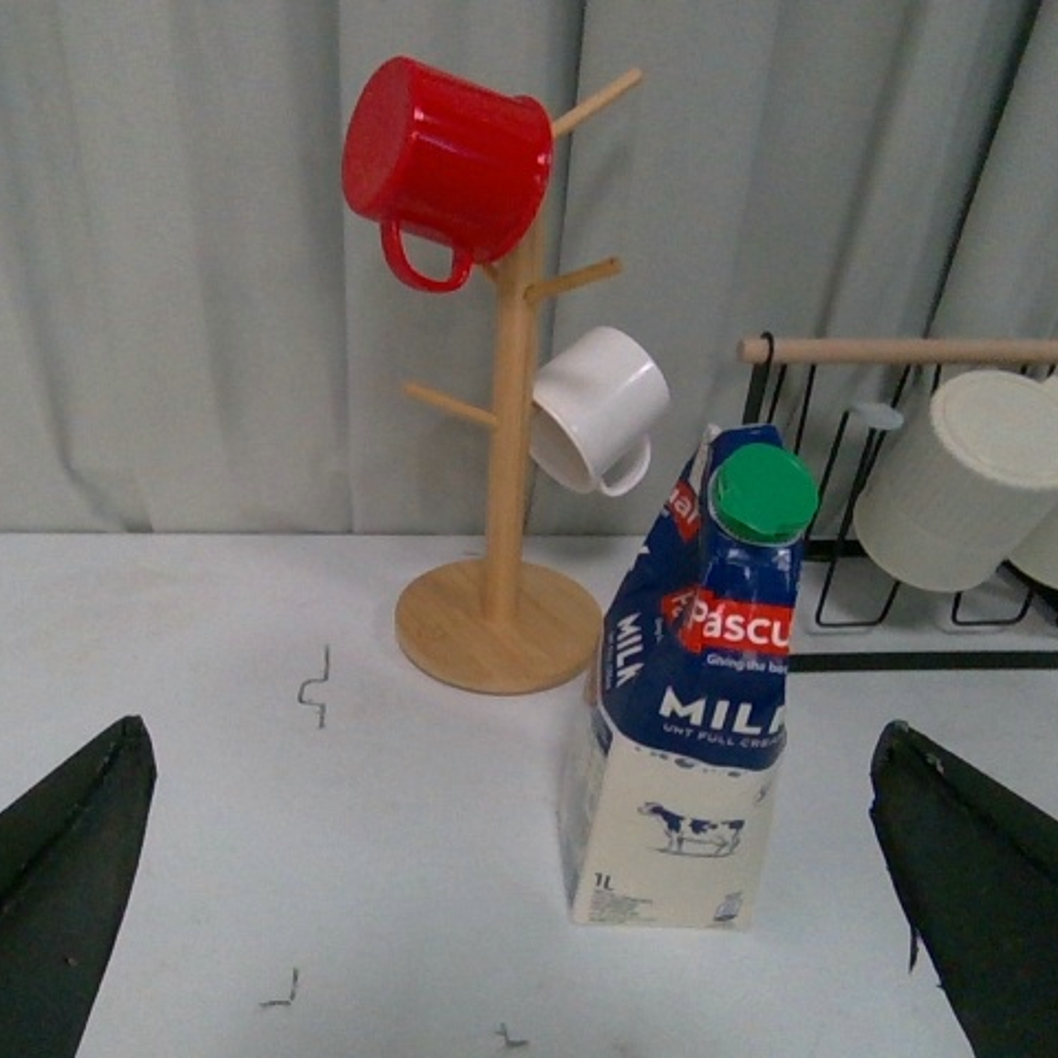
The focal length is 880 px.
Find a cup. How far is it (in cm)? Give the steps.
Position in the image: (448, 155)
Edge pixels: (345, 151), (535, 213)
Span in the image = √((535 − 345)² + (213 − 151)²) = 200 px
Physical span ≈ 8.9 cm
Depth = focal length × physical span ÷ span in the image = 880 × 8.9 ÷ 200 = 39.2 cm
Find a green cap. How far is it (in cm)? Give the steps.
Position in the image: (765, 494)
Edge pixels: (728, 459), (801, 532)
Span in the image = √((801 − 728)² + (532 − 459)²) = 103 px
Physical span ≈ 3.2 cm
Depth = focal length × physical span ÷ span in the image = 880 × 3.2 ÷ 103 = 27.3 cm
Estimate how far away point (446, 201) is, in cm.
37.1
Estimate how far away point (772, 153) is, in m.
0.48
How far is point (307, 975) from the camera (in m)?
0.35
